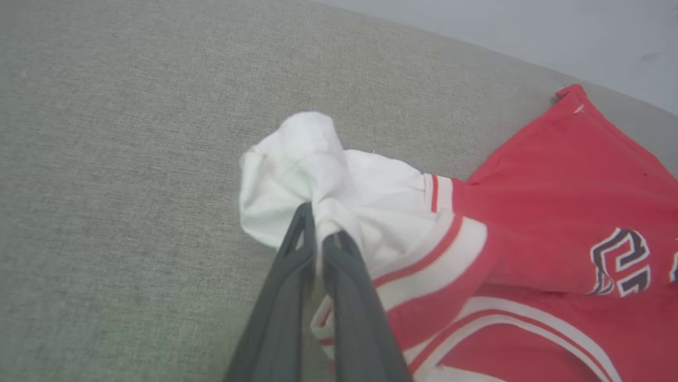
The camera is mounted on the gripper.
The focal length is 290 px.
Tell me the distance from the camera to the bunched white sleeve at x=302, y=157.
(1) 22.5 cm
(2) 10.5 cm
(2)
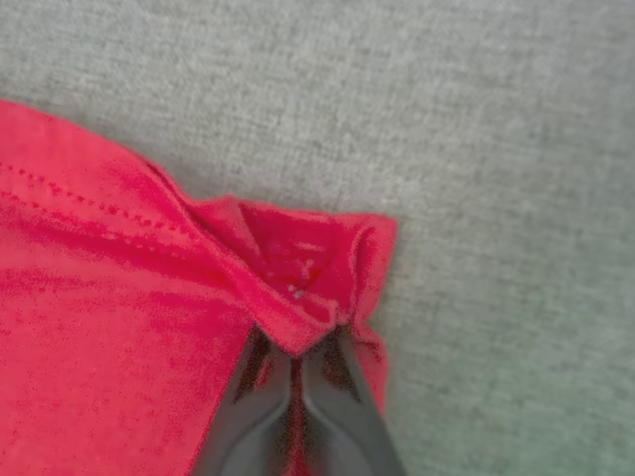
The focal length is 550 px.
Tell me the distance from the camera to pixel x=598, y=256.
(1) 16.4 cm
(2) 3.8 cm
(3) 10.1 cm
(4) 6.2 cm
(3)
